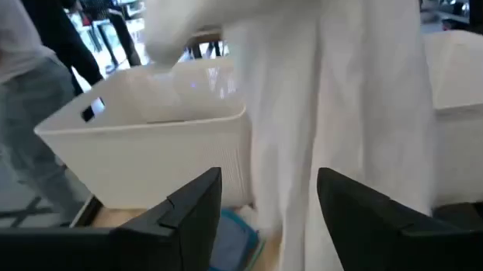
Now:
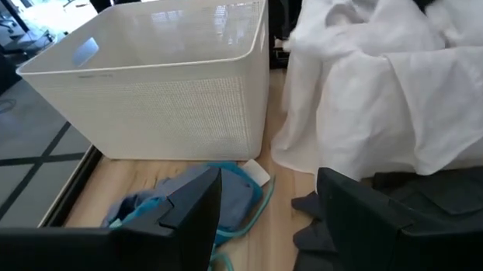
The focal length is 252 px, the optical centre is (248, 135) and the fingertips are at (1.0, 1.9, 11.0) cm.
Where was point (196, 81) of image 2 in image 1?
[195, 139]
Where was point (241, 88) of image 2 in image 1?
[236, 145]
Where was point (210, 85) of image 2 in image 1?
[208, 142]
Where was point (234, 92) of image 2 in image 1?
[230, 148]
